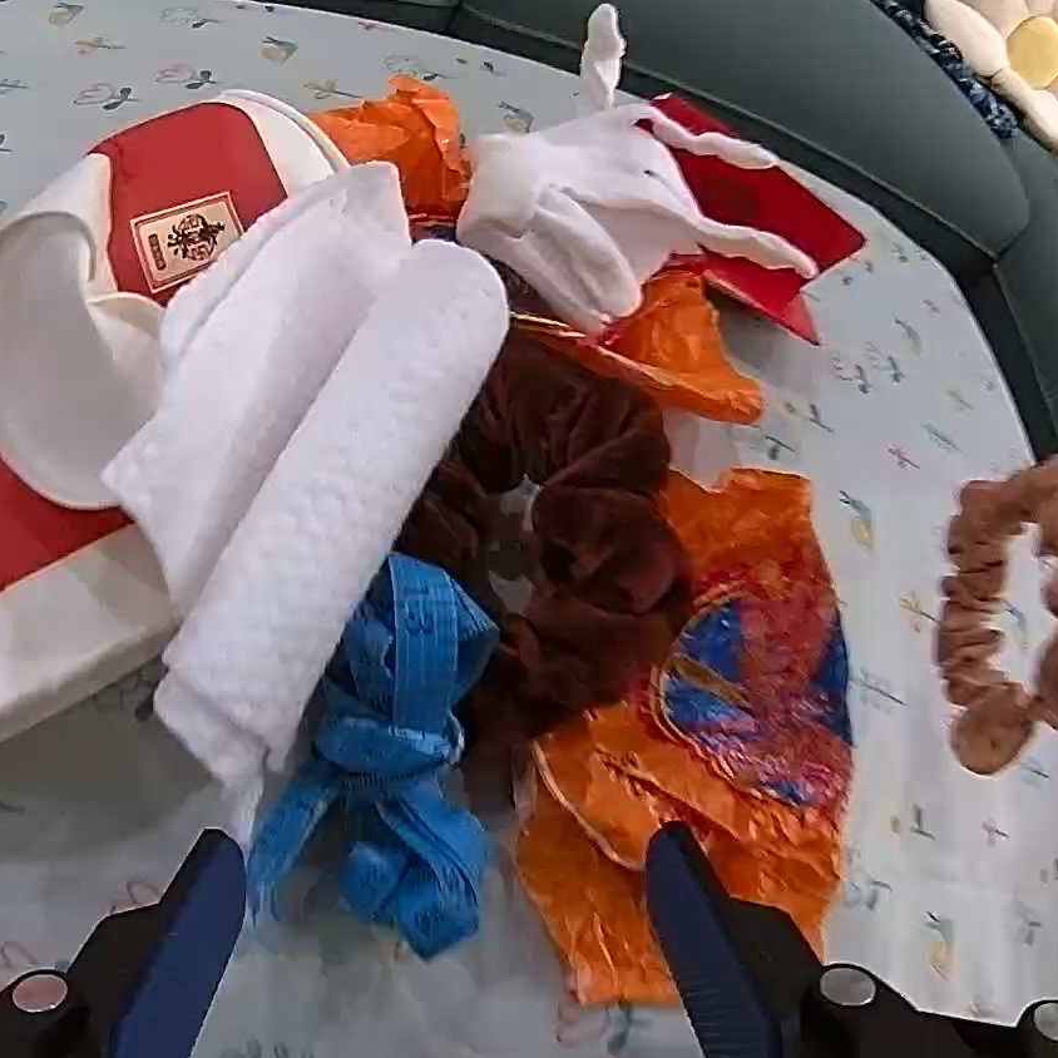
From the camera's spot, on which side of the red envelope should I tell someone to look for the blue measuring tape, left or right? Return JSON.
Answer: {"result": "left"}
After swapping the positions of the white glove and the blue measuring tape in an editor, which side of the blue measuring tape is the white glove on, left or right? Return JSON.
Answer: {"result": "left"}
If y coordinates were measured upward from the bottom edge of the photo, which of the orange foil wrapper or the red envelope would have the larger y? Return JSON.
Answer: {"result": "the red envelope"}
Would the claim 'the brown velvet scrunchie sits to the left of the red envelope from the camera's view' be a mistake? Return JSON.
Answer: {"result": "no"}
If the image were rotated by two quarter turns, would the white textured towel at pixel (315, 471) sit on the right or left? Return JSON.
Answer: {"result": "right"}
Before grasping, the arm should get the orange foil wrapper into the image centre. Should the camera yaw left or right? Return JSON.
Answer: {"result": "right"}
